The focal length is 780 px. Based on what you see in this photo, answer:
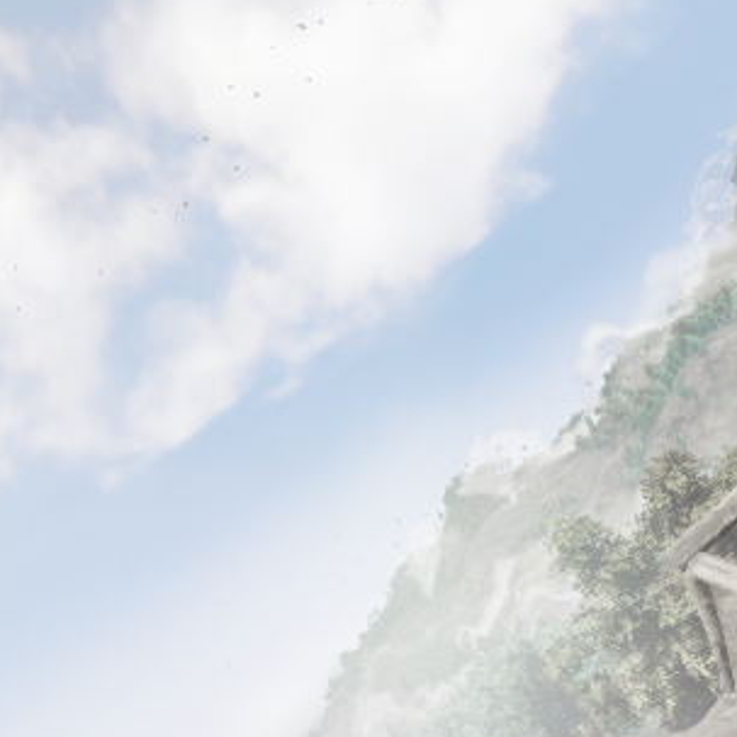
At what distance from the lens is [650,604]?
2341cm

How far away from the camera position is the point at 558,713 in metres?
42.7

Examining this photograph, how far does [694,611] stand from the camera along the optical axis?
74.4 ft

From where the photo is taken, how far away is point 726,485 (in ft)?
82.9

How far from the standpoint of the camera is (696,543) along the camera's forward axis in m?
12.7

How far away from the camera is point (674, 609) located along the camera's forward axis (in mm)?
21652
